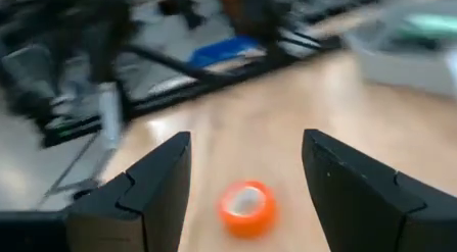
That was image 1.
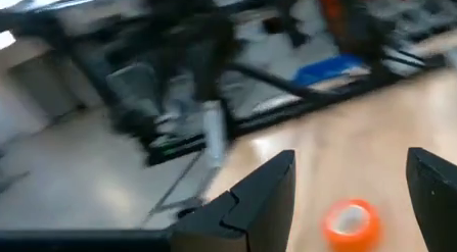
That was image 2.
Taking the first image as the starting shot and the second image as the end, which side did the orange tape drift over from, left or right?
Left.
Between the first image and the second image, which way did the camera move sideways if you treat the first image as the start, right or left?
Left.
